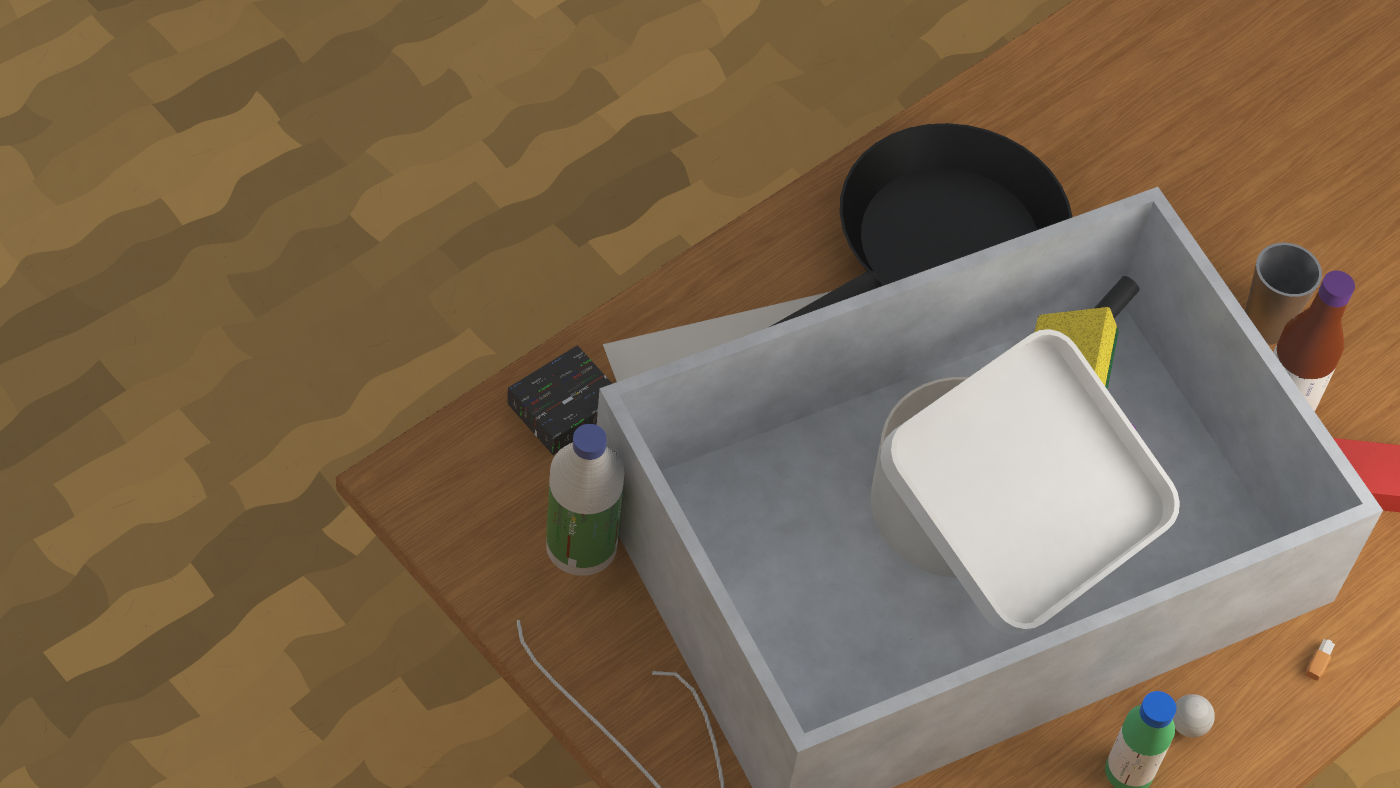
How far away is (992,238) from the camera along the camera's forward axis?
2.899 metres

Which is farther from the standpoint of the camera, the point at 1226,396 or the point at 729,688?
the point at 1226,396

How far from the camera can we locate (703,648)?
2537 millimetres

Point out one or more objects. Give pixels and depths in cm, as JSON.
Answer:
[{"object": "box", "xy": [559, 398], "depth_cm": 272.1}, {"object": "cup", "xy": [1281, 287], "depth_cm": 285.0}]

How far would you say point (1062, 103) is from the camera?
3011 millimetres

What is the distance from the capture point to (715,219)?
3.665m

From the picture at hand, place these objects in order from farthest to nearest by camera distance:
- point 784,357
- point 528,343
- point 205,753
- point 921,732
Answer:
1. point 528,343
2. point 205,753
3. point 784,357
4. point 921,732

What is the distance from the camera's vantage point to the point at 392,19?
381.0 centimetres

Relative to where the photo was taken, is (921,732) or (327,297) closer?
(921,732)

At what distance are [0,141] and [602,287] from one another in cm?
80.8

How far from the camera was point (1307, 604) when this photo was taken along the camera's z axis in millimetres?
2669

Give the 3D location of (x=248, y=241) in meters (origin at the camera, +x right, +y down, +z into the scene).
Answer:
(-0.577, -0.195, 3.590)

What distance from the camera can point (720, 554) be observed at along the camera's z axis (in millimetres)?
2670

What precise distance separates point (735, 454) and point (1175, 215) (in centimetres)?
48.5

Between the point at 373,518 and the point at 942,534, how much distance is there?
551 mm

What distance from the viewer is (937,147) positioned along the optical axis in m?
2.934

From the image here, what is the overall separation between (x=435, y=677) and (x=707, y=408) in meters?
0.758

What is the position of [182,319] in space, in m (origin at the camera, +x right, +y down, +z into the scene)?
(-0.648, -0.093, 3.518)
